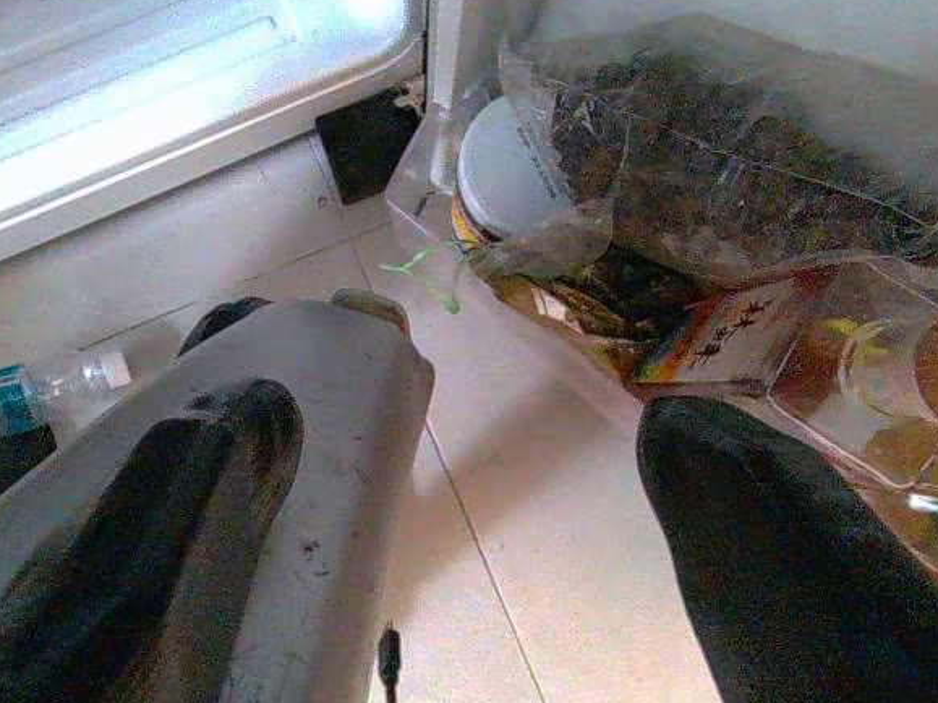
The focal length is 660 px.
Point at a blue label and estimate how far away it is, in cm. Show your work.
Position in the image: (7, 389)
Opposite edges: (1, 370), (19, 432)
Apparent size = sqrt((19 - 1)**2 + (432 - 370)**2) = 65 px
Actual size ~ 5.3 cm
Depth = focal length * actual size / apparent size = 660 * 5.3 / 65 = 53.8 cm
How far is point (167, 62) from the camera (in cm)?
45.4
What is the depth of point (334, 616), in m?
0.105
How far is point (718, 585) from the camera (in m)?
0.081
